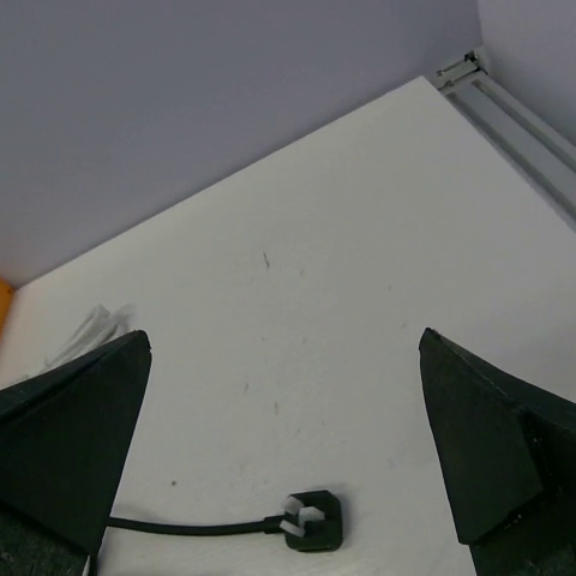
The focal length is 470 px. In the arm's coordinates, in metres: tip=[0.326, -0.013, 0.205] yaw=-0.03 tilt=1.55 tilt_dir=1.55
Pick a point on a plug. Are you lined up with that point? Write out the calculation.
Plug: at (311, 525)
Where the gripper would land if it went straight down: (414, 500)
Gap right in the picture ≈ -0.064 m
Gap up in the picture ≈ -0.013 m
Picture right, in the arm's axes = (cos(yaw), sin(yaw)) = (cos(-0.03), sin(-0.03)) = (1.000, -0.030)
Picture up, in the arm's axes = (-sin(yaw), cos(yaw)) = (0.030, 1.000)
Move = gap right * picture right + gap up * picture up = -0.064 * (1.000, -0.030) + (-0.013) * (0.030, 1.000) = (-0.064, -0.011) m
Goal = tip + move = (0.326, -0.013) + (-0.064, -0.011) = (0.262, -0.024) m
Length of the move = sqrt((-0.064)^2 + (-0.011)^2) = 0.065 m
Lined up (within 0.02 m)? 0.065 >= 0.02, so no
